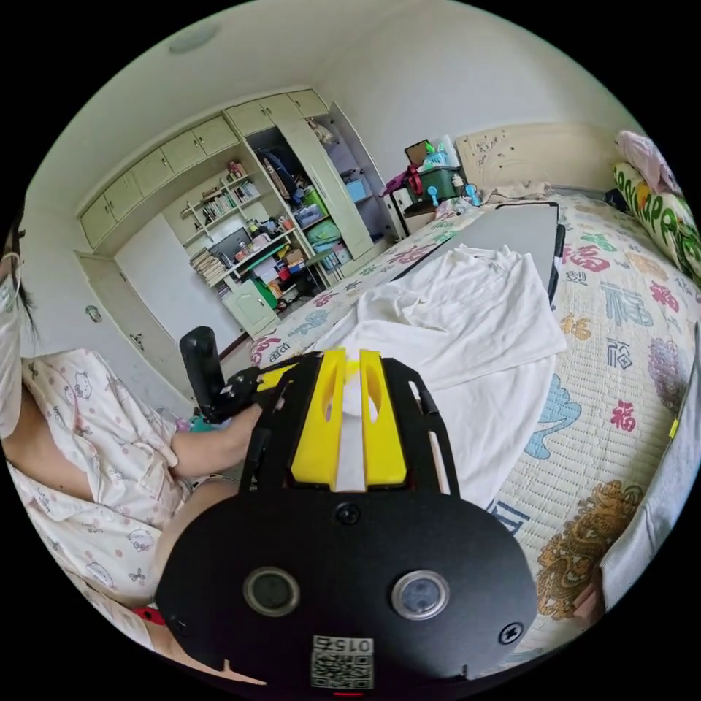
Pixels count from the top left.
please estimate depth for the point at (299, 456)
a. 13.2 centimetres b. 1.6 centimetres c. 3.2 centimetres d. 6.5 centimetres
d
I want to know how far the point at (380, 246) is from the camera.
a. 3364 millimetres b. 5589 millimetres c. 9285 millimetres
a
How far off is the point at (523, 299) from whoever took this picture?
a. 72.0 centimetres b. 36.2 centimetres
b
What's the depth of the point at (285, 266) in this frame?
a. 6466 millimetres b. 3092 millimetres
b
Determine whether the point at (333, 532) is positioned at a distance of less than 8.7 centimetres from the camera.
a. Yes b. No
a
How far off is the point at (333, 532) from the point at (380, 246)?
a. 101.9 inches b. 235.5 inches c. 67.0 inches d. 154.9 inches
d
